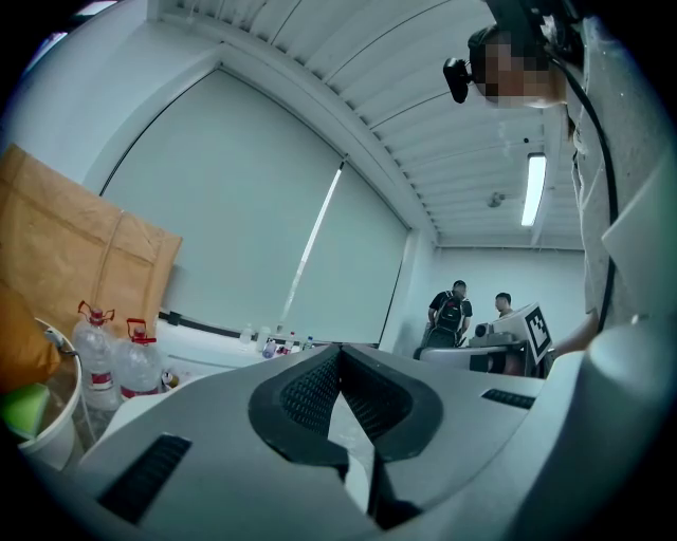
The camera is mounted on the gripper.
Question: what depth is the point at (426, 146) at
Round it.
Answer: 1.5 meters.

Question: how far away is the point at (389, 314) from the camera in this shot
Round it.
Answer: 2.5 meters.

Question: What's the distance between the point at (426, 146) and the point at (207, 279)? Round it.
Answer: 2.7 meters.

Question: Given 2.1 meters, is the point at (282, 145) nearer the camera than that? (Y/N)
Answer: Y.

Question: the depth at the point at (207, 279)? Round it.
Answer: 1.0 meters.

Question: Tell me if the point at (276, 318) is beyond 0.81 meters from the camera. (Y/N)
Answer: Y.

